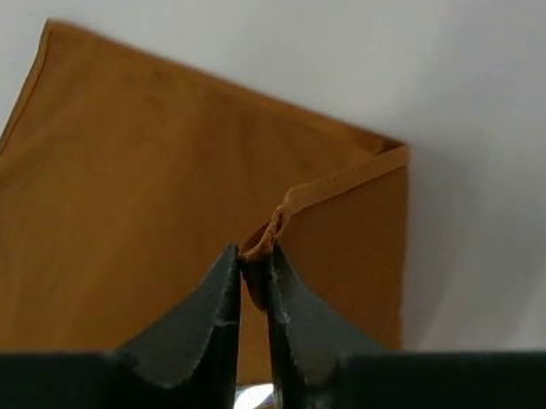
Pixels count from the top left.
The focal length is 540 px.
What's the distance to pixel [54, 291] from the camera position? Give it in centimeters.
38.0 centimeters
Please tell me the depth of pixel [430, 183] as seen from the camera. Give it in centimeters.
28.8 centimeters
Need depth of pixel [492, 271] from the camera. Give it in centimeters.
26.8 centimeters
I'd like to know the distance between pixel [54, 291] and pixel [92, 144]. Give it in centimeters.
10.8 centimeters
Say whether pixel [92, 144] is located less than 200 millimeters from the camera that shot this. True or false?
false
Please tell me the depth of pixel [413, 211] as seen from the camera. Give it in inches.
11.4 inches
